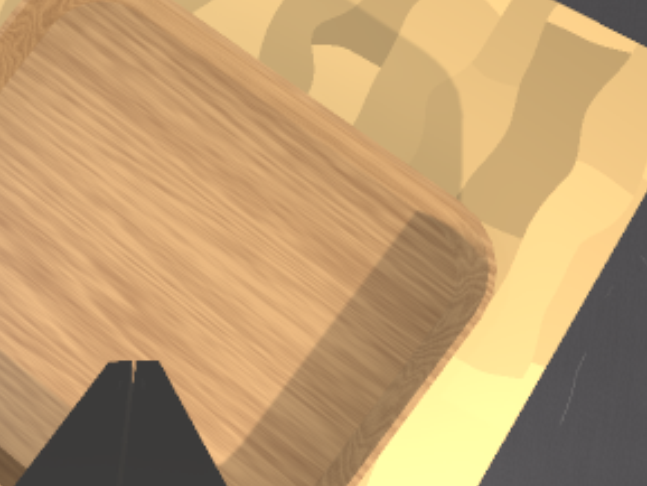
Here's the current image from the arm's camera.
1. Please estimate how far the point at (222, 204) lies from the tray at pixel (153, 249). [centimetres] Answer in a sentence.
It's about 3.4 cm.
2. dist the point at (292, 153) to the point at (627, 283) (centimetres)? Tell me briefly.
14.2 cm
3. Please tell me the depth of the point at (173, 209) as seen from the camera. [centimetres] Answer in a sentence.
That's 21.7 cm.
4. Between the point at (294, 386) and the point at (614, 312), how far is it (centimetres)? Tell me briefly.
Just about 13.0 cm.
